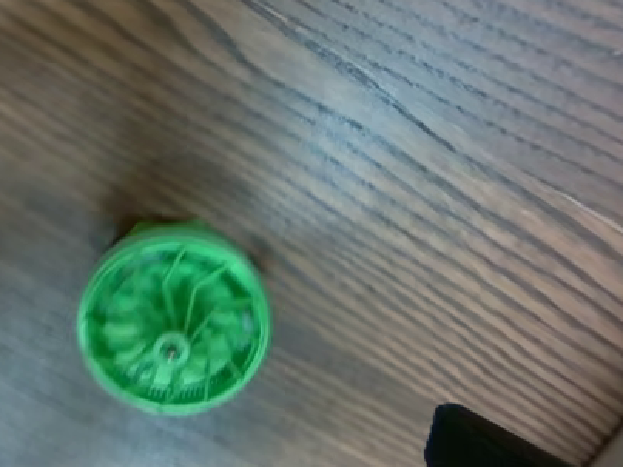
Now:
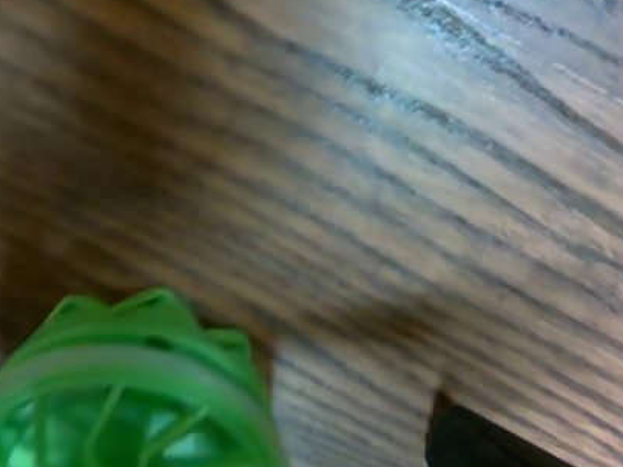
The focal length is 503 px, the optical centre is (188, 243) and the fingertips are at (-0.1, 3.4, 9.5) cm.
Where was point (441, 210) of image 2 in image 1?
[360, 179]
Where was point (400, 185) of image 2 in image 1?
[337, 164]
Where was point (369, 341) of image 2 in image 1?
[318, 260]
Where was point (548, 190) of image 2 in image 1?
[417, 171]
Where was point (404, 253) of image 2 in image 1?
[339, 204]
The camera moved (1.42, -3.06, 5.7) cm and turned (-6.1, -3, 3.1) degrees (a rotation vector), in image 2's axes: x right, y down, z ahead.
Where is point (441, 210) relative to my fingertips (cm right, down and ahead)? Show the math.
Same point in image 1: (360, 179)
Lens distortion: small
With the camera's turn undone = (360, 179) rotated by (6.1, 3, -3.1) degrees = (389, 111)
Parallax in y = 111 - 210 = -99 px
Pixels from centre = 111 - 243 = -132 px
Depth = (focal length * move down - pixels from centre * move ahead) / parallax = (503 * (-3.06) - (-132) * 5.7) / (-99) = (-1539.18 - (-752.4)) / (-99) = -786.78 / (-99) = 7.9 cm
Right of the camera = (x - centre x) * depth / focal length = (441 - 188) * 7.9 / 503 = 4.0 cm
Down from the camera = (y - centre y) * depth / focal length = (210 - 243) * 7.9 / 503 = -0.5 cm
From the fingertips = (right, down, depth) - fingertips = (4.0, -0.5, 7.9) - (-0.1, 3.4, 9.5) = (4.1, -3.9, -1.6) cm
Would the fingertips close on that exact spot? no
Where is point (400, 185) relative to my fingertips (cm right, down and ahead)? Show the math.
Same point in image 1: (337, 164)
Lens distortion: small
With the camera's turn undone = (337, 164) rotated by (6.1, 3, -3.1) degrees = (364, 97)
Parallax in y = 97 - 185 = -88 px
Pixels from centre = 97 - 243 = -146 px
Depth = (focal length * move down - pixels from centre * move ahead) / parallax = (503 * (-3.06) - (-146) * 5.7) / (-88) = (-1539.18 - (-832.2)) / (-88) = -706.98 / (-88) = 8.0 cm
Right of the camera = (x - centre x) * depth / focal length = (400 - 188) * 8.0 / 503 = 3.4 cm
Down from the camera = (y - centre y) * depth / focal length = (185 - 243) * 8.0 / 503 = -0.9 cm
From the fingertips = (right, down, depth) - fingertips = (3.4, -0.9, 8.0) - (-0.1, 3.4, 9.5) = (3.5, -4.3, -1.5) cm
Would the fingertips close on that exact spot? no
